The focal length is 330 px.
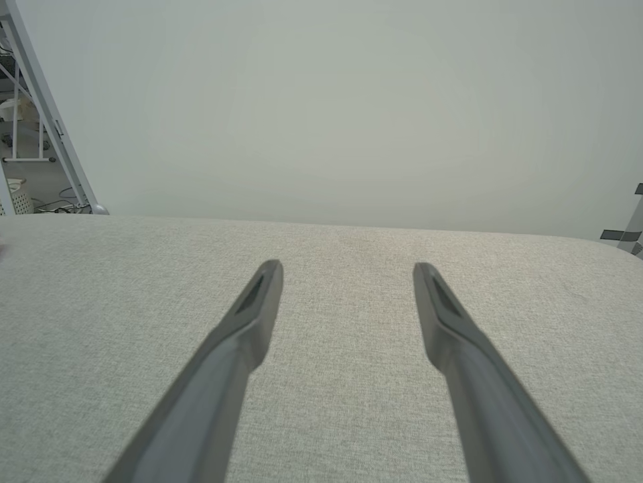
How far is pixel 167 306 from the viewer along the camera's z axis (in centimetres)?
32.6

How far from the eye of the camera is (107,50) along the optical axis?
628 mm

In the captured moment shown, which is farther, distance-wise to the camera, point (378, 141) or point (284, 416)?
point (378, 141)

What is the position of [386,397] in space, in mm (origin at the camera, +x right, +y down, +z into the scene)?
(48, 114, 237)

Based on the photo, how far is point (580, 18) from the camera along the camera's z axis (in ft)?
1.39

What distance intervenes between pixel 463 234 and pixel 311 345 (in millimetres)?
285

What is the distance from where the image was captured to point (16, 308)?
335 mm

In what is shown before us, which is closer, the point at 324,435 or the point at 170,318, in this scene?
the point at 324,435

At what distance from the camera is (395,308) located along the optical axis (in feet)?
1.03

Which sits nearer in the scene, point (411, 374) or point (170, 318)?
point (411, 374)

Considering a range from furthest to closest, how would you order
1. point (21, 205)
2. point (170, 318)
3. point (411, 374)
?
1. point (21, 205)
2. point (170, 318)
3. point (411, 374)

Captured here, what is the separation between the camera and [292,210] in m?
0.71

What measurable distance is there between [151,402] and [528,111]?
61.3cm

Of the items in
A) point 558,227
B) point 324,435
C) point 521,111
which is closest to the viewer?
point 324,435

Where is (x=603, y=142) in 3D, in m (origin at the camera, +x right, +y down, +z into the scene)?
(0.452, -0.158, 0.493)

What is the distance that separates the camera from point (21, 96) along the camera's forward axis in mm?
2055

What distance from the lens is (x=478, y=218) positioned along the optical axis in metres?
0.61

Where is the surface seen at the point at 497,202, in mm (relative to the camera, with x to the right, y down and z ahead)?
(326, -71, 589)

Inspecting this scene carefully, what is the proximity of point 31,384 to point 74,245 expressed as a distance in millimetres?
232

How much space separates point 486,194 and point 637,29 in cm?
30.3

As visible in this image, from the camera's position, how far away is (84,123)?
731 mm

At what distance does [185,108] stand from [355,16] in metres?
0.36

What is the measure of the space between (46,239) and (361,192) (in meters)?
0.51
